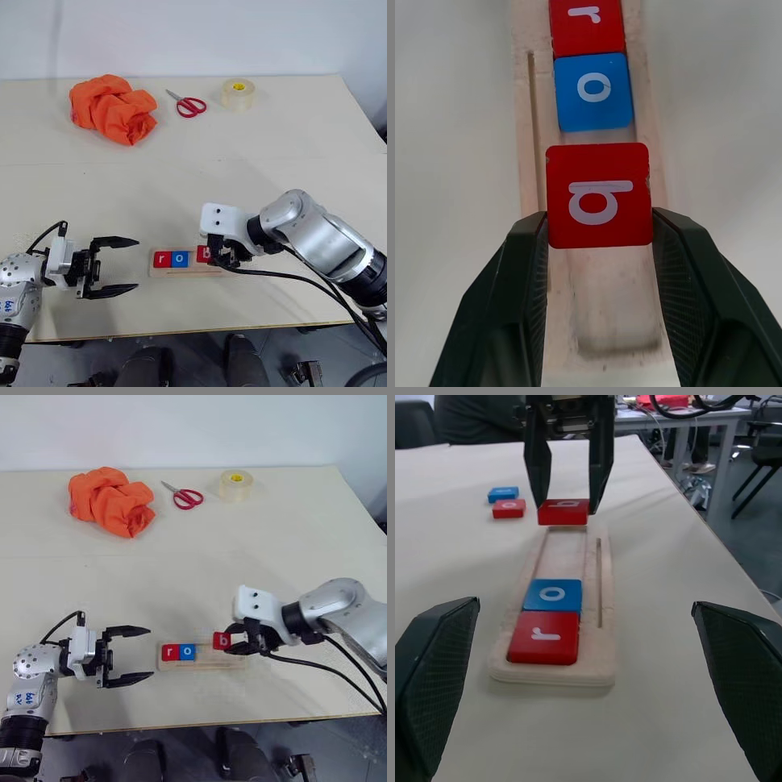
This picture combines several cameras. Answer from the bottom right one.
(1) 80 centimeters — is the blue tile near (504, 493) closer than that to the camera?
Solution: yep
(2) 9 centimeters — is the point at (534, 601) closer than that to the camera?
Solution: nope
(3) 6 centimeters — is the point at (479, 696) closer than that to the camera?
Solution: nope
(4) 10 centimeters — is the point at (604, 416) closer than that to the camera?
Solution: nope
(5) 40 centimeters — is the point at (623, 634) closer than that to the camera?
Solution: yep
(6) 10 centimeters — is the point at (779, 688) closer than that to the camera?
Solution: yep
